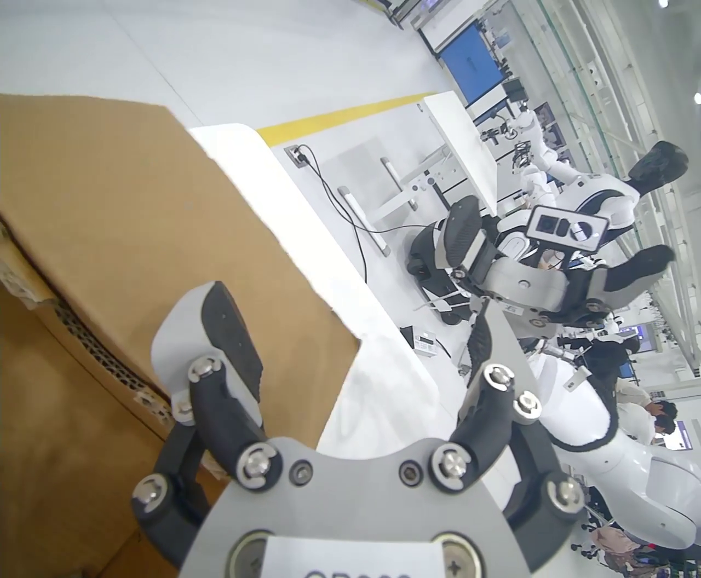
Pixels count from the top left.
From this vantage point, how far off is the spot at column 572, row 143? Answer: 5121 mm
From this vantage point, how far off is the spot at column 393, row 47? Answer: 3312 mm
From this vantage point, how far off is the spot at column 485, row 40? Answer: 4734 mm
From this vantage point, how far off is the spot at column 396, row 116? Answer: 2518 mm
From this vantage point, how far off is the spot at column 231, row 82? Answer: 1230 mm
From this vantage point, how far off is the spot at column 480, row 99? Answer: 5136 mm
